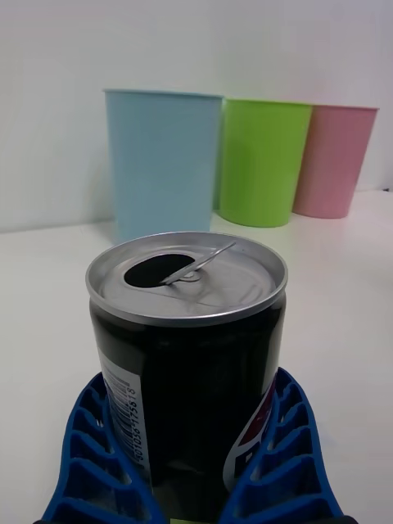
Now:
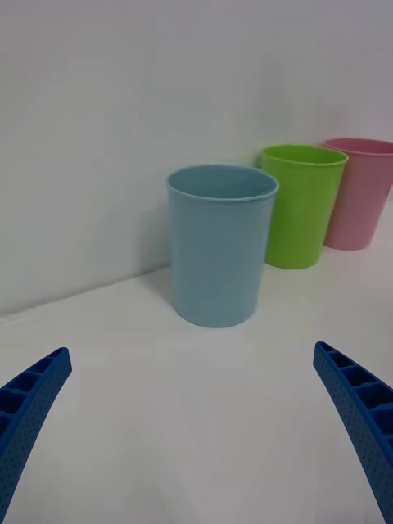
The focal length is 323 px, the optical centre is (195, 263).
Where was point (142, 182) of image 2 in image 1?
[92, 114]
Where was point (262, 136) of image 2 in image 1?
[228, 87]
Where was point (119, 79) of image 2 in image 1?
out of view
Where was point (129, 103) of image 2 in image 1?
[76, 21]
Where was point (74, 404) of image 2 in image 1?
out of view
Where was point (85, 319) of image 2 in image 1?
[12, 250]
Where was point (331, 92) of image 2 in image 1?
[303, 52]
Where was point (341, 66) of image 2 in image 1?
[313, 25]
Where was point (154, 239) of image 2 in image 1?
[106, 184]
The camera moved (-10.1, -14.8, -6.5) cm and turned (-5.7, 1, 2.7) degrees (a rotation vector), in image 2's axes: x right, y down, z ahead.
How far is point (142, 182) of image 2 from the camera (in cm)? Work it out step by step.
Same point in image 1: (92, 114)
Lens distortion: small
Corrected for the turn = (92, 114) rotated by (5.7, -1, -2.7) degrees = (72, 78)
Disparity in y = 78 - 182 = -104 px
Pixels from centre = 78 - 263 = -185 px
Depth = (focal length * move down - pixels from centre * move ahead) / disparity = (323 * (-14.8) - (-185) * (-6.5)) / (-104) = (-4780.4 - 1202.5) / (-104) = -5982.9 / (-104) = 57.5 cm
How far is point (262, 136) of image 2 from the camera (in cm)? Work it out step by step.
Same point in image 1: (228, 87)
Lens distortion: small
Corrected for the turn = (228, 87) rotated by (5.7, -1, -2.7) degrees = (215, 42)
Disparity in y = 42 - 136 = -94 px
Pixels from centre = 42 - 263 = -221 px
Depth = (focal length * move down - pixels from centre * move ahead) / disparity = (323 * (-14.8) - (-221) * (-6.5)) / (-94) = (-4780.4 - 1436.5) / (-94) = -6216.9 / (-94) = 66.1 cm
